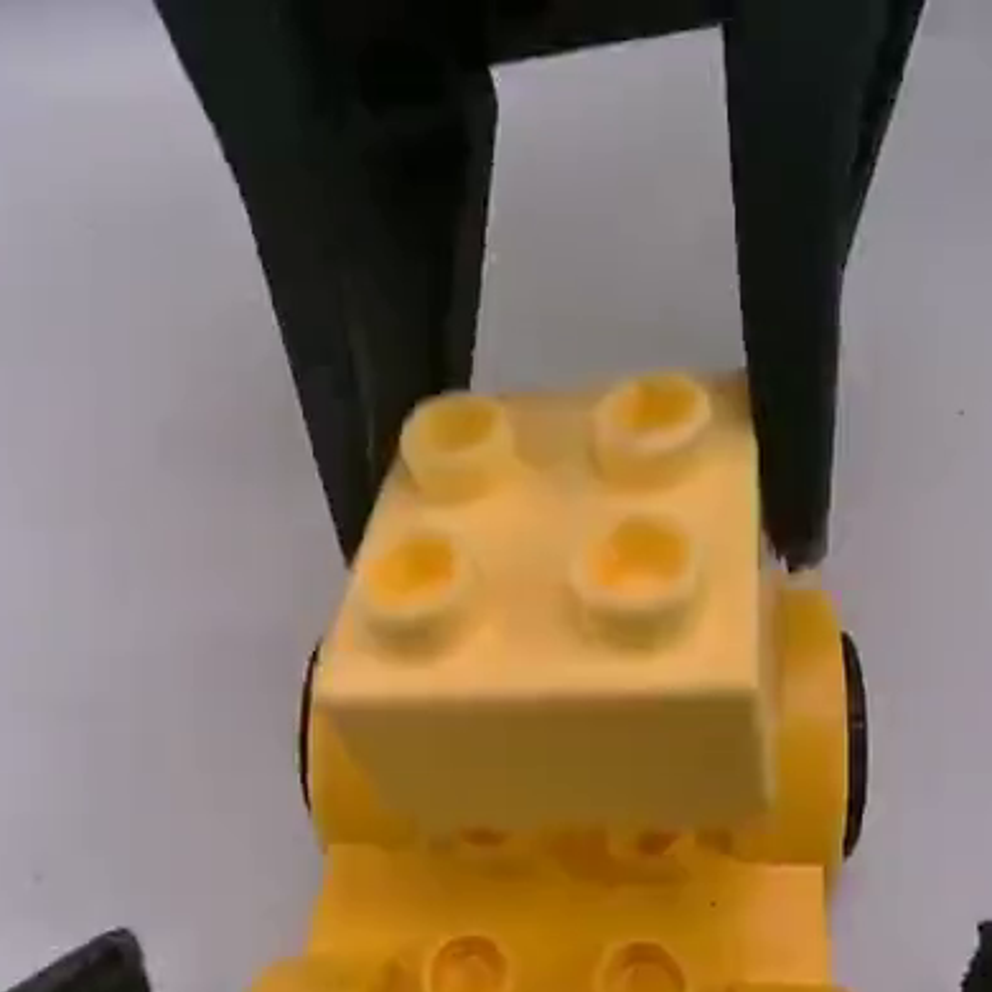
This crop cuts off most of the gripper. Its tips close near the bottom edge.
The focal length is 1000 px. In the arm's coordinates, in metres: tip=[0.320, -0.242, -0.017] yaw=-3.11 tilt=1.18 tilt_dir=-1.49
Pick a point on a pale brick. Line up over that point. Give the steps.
Pale brick: pixel (550, 756)
Spot straight below the gripper: (563, 980)
Gap right in the picture ≈ 0.002 m
Gap up in the picture ≈ 0.010 m
Picture right, in the arm's axes = (cos(yaw), sin(yaw)) = (cos(-3.11), sin(-3.11)) = (-1.000, -0.032)
Picture up, in the arm's axes = (-sin(yaw), cos(yaw)) = (0.032, -1.000)
Move = gap right × picture right + gap up × picture up = 0.002 × (-1.000, -0.032) + 0.010 × (0.032, -1.000) = (-0.002, -0.010) m
New position = tip + move = (0.320, -0.242) + (-0.002, -0.010) = (0.318, -0.252) m
Distance to move = √((-0.002)² + (-0.010)²) = 0.010 m
Lined up already (within 0.02 m)? 0.010 < 0.02, so yes
